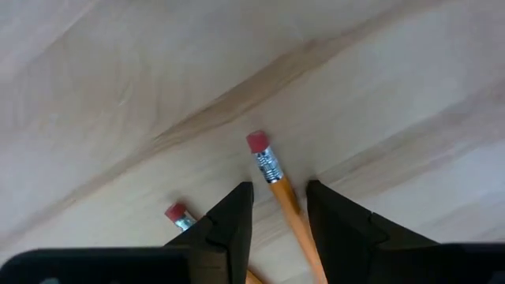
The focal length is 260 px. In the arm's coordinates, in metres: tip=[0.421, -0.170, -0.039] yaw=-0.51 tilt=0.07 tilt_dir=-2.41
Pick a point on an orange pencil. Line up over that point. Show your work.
Orange pencil: pixel (258, 142)
Spot straight below the gripper: (278, 189)
Error right in the picture ≈ -0.008 m
Error up in the picture ≈ 0.024 m
Picture right, in the arm's axes = (cos(yaw), sin(yaw)) = (cos(-0.51), sin(-0.51)) = (0.873, -0.488)
Picture up, in the arm's axes = (-sin(yaw), cos(yaw)) = (0.488, 0.873)
Move = error right × picture right + error up × picture up = -0.008 × (0.873, -0.488) + 0.024 × (0.488, 0.873) = (0.005, 0.025) m
Goal = tip + move = (0.421, -0.170) + (0.005, 0.025) = (0.426, -0.145) m
Length of the move = √(0.005² + 0.025²) = 0.025 m
Already lined up (within 0.02 m)? 0.025 ≥ 0.02, so no
